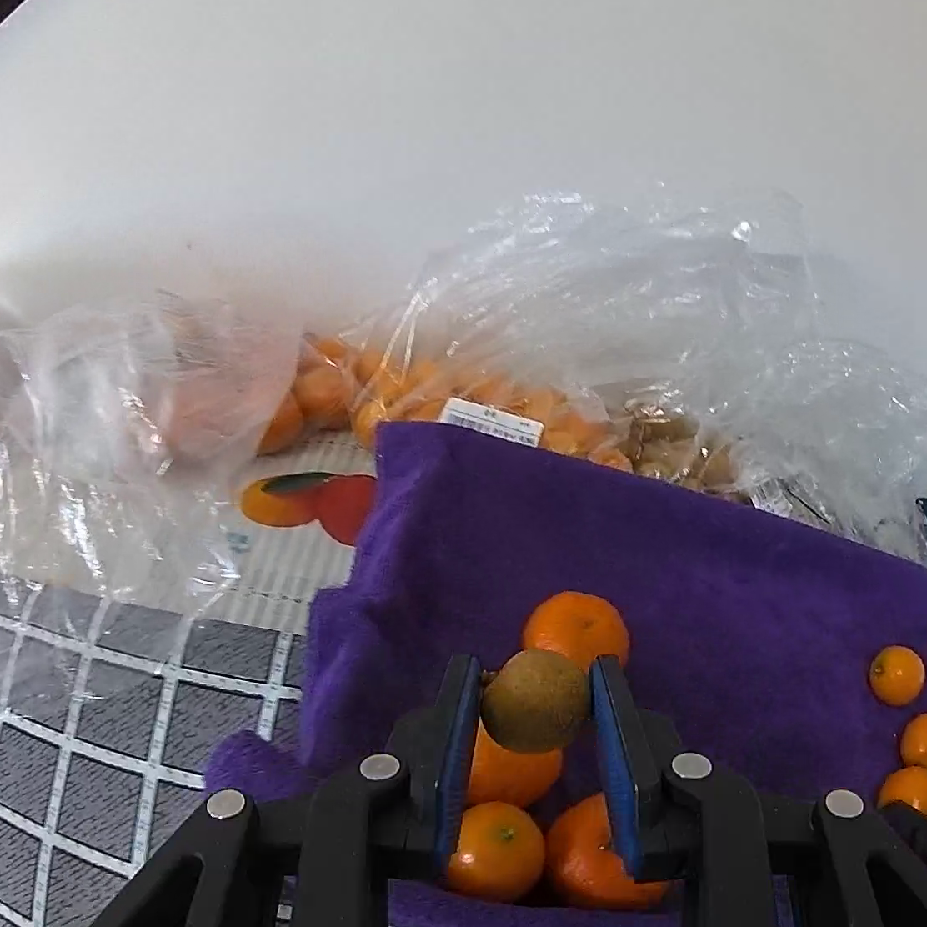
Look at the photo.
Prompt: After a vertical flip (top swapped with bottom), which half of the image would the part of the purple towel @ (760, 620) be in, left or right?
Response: right

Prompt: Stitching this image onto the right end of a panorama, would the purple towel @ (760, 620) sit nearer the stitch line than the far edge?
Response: no

